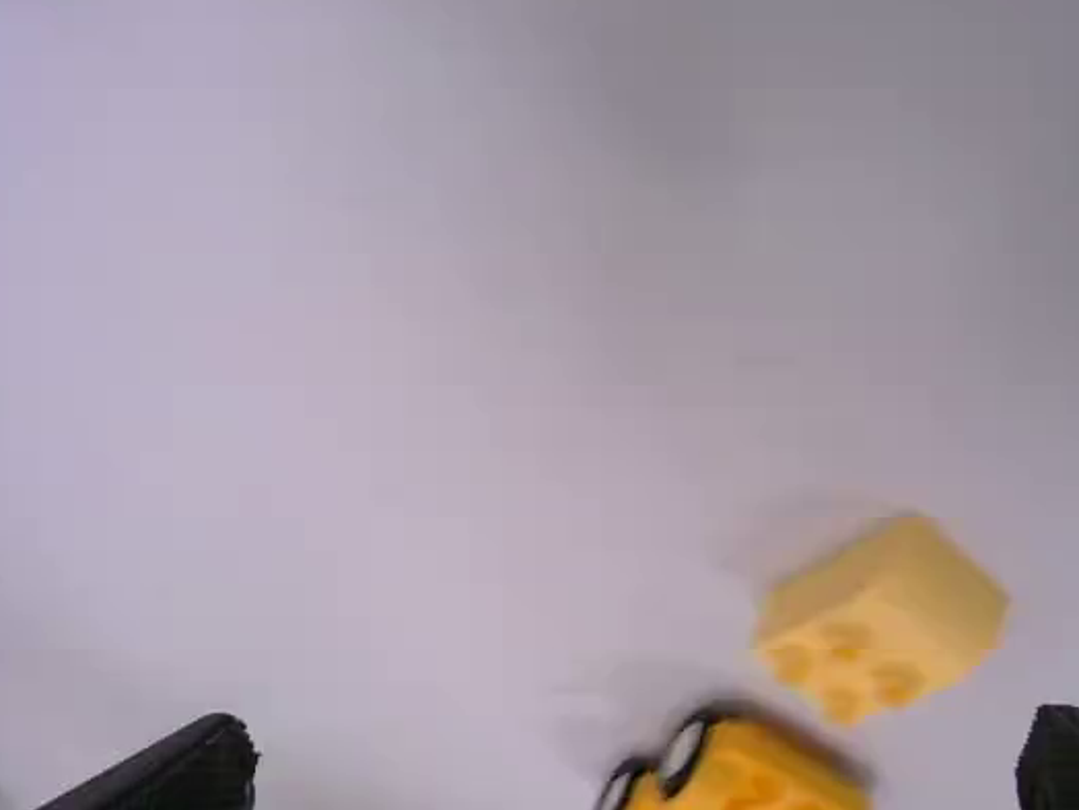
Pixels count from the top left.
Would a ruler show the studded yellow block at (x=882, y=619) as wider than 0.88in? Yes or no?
Yes
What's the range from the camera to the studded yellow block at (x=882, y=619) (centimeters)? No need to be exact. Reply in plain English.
From the viewpoint of this photo, the studded yellow block at (x=882, y=619) is 16cm away.
